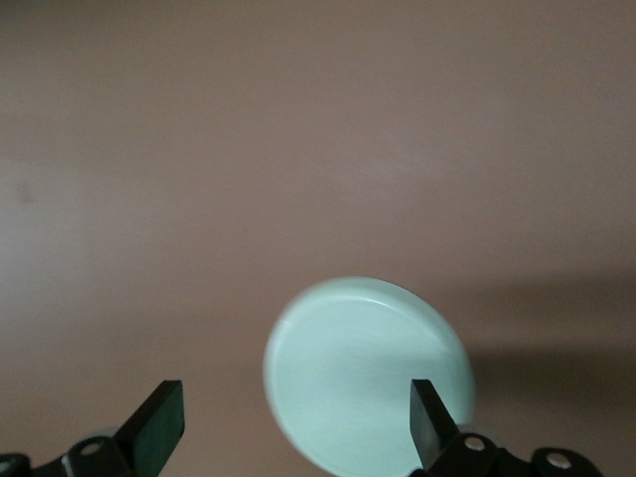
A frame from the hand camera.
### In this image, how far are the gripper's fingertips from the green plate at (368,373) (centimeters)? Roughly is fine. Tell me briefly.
roughly 17 centimetres

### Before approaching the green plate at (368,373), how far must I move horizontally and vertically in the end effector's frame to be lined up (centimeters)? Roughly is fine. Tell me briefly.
Move 5 centimetres right and 6 centimetres down.

